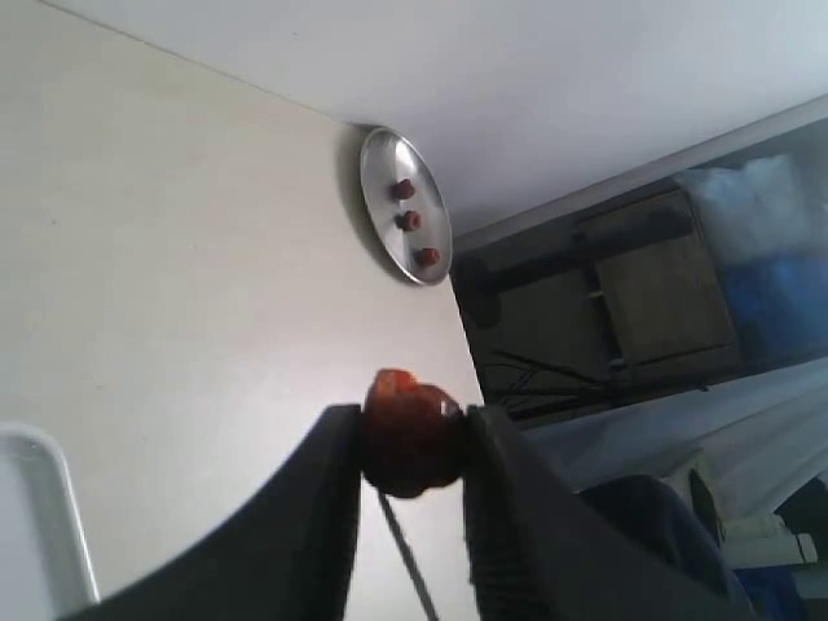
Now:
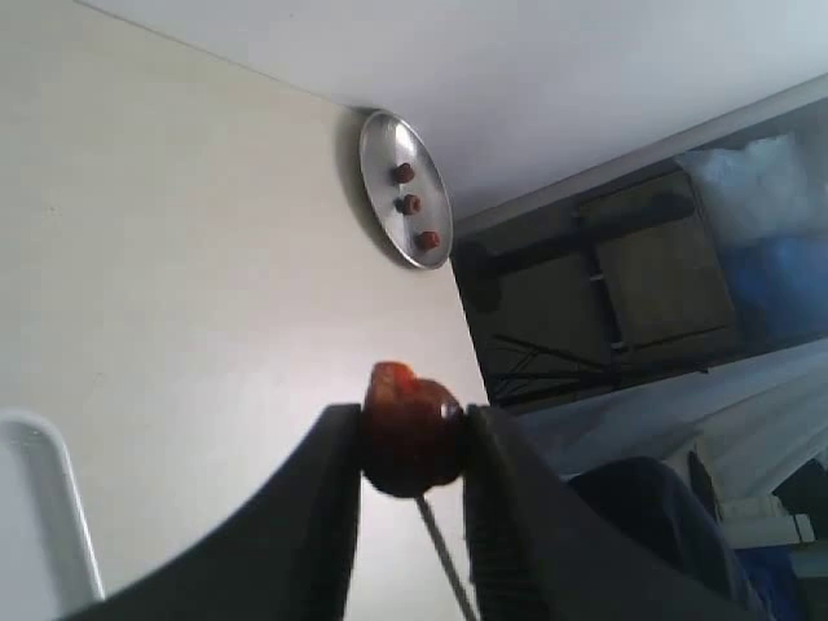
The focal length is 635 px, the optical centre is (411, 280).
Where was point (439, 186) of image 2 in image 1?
[438, 203]
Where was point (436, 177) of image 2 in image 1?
[436, 194]
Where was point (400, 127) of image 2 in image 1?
[400, 144]
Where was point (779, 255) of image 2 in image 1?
[778, 274]
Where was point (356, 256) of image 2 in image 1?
[356, 272]
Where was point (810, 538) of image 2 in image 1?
[813, 558]
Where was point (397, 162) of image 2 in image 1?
[398, 178]
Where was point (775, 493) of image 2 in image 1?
[777, 512]
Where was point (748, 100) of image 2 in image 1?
[746, 120]
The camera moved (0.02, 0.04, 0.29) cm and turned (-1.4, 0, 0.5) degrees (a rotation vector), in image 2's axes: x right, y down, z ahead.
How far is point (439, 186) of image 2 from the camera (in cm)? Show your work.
Match in image 1: (438, 203)
Lens distortion: small
With the camera's turn undone = (438, 203) rotated by (1.4, 0, -0.5) degrees = (437, 187)
Shift in x = 437 - 439 = -2 px, too small to triangulate
Depth ≈ 88.2 cm
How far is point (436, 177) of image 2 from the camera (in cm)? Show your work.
Match in image 1: (436, 194)
Lens distortion: small
With the camera's turn undone = (436, 194) rotated by (1.4, 0, -0.5) degrees = (435, 178)
Shift in x = 435 - 436 = -1 px, too small to triangulate
Depth ≈ 88.2 cm
